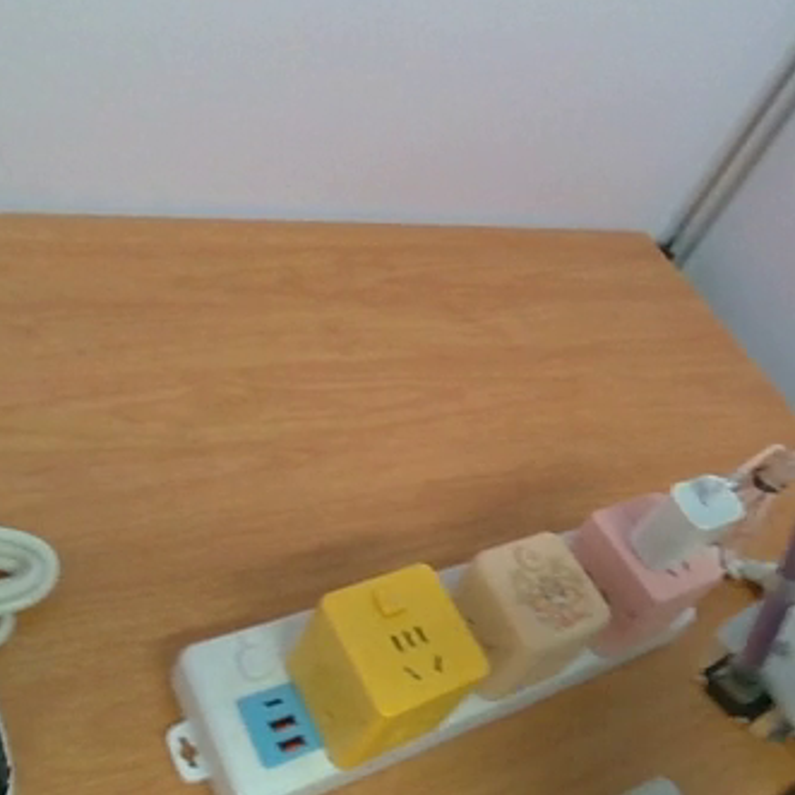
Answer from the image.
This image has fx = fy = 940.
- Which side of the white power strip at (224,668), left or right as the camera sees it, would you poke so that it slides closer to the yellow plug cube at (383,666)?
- left
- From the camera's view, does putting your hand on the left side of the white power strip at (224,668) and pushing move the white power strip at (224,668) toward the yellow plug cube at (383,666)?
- yes
